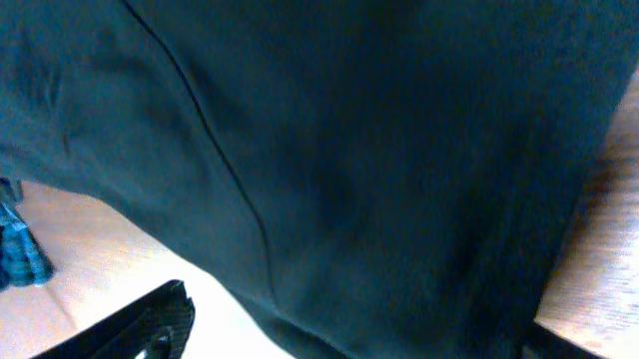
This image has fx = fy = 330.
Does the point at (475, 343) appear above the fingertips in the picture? No.
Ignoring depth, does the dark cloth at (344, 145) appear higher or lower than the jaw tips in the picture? Higher.
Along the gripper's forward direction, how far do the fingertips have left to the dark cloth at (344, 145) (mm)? 18 mm.
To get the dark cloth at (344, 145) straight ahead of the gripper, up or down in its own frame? Up.
